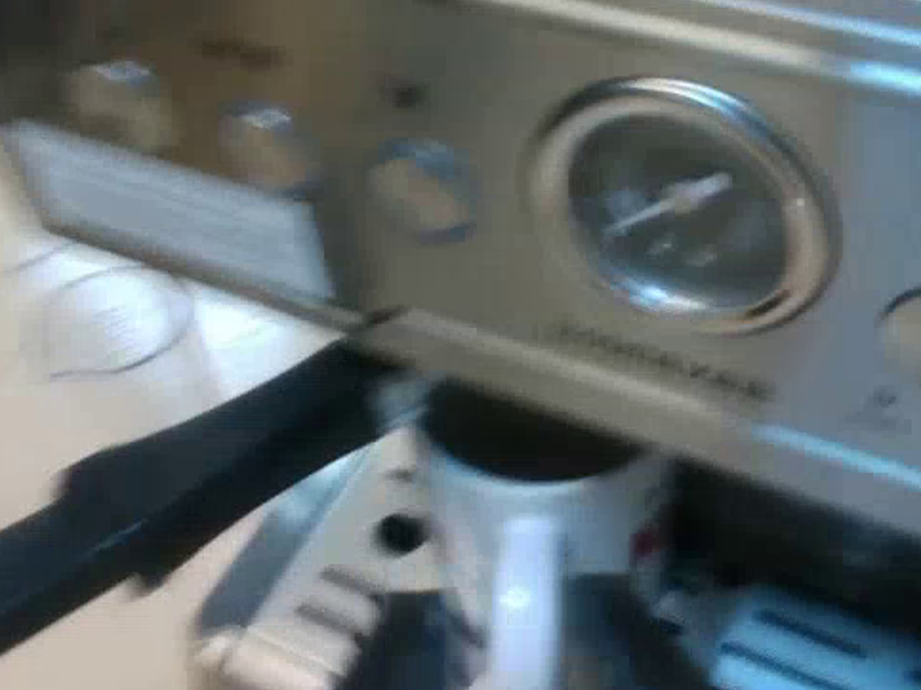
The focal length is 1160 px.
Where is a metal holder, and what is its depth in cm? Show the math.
Pixel: (134, 506)
Edges: (109, 449), (171, 573)
Span in the image = √((171 - 109)² + (573 - 449)²) = 139 px
True span ≈ 3.1 cm
Distance from the camera = focal length · true span / span in the image = 1160 · 3.1 / 139 = 25.9 cm
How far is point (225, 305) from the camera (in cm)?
56.0
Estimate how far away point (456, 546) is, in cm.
34.1
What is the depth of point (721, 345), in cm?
19.2
